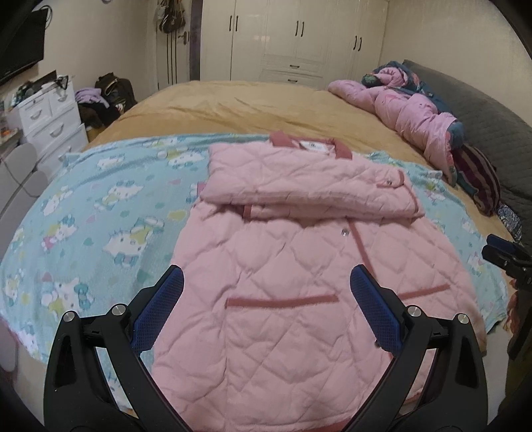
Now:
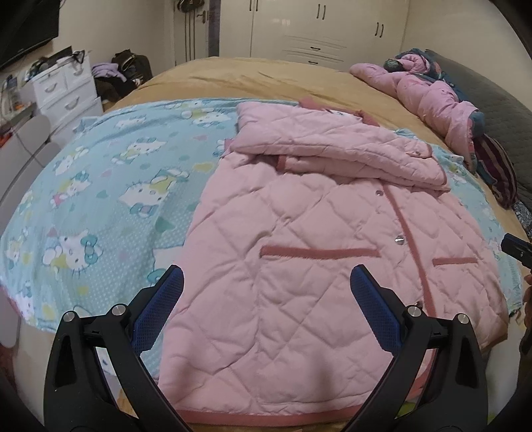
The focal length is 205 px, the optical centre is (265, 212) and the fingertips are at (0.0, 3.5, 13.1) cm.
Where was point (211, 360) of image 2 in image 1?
[190, 391]
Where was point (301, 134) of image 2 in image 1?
[266, 180]
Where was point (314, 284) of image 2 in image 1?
[271, 332]
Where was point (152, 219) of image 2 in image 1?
[134, 269]
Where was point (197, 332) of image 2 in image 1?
[177, 370]
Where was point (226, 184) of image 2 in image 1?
[195, 239]
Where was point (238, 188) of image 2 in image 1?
[205, 242]
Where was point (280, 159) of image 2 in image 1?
[245, 208]
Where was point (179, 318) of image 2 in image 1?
[162, 359]
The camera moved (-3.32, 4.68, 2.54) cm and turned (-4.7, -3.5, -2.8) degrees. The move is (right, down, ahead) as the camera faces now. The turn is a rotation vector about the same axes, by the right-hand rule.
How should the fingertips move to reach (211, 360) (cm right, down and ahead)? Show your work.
In image 1: (190, 391)
Lens distortion: too large to triangulate
Estimated depth: about 13.8 cm
Right of the camera: about -4.7 cm
Down from the camera: about 12.7 cm
From the fingertips = (right, down, depth) - fingertips = (-4.7, 12.7, 13.8) - (0.0, 3.5, 13.1) = (-4.7, 9.2, 0.7) cm
Would closing now pinch that exact spot? no
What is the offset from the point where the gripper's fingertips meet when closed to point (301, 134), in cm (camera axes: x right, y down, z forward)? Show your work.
In image 1: (266, 180)
Lens distortion: too large to triangulate
Estimated depth: about 32.0 cm
Right of the camera: about 5.8 cm
Down from the camera: about -12.8 cm
From the fingertips = (right, down, depth) - fingertips = (5.8, -12.8, 32.0) - (0.0, 3.5, 13.1) = (5.8, -16.3, 18.9) cm
Would closing now pinch that exact spot? no
